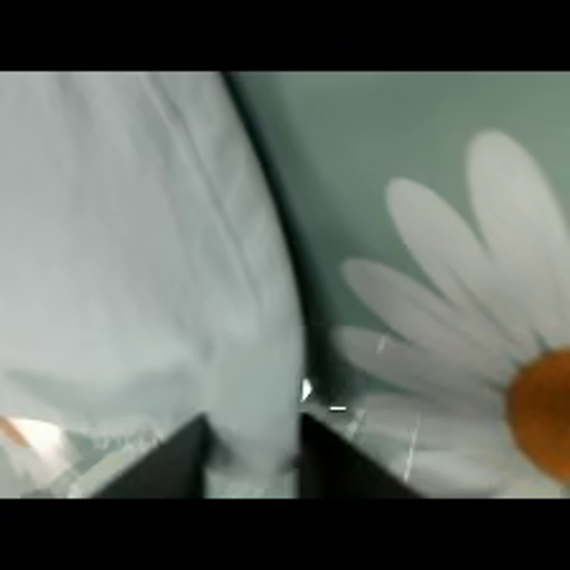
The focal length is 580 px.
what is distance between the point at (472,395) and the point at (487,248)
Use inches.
1.5

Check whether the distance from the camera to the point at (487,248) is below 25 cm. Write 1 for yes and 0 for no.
1

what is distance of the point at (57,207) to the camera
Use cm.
19.1

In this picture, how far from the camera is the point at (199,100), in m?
0.134

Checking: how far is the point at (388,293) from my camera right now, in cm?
13.0

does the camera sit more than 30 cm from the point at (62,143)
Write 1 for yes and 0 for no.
0

